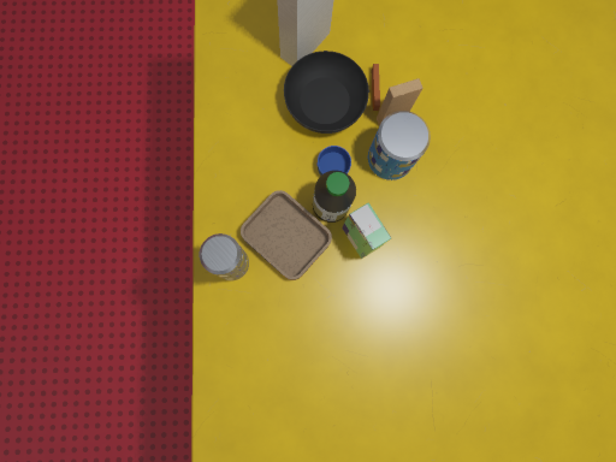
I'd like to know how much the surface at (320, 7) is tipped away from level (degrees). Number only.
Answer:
90
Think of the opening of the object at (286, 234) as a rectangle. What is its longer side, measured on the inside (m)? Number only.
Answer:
0.110
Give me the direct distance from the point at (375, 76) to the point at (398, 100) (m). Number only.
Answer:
0.107
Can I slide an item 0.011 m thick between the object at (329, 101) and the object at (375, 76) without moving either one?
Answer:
yes
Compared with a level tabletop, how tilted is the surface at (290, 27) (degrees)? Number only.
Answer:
90
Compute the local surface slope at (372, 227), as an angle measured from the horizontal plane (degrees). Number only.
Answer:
0
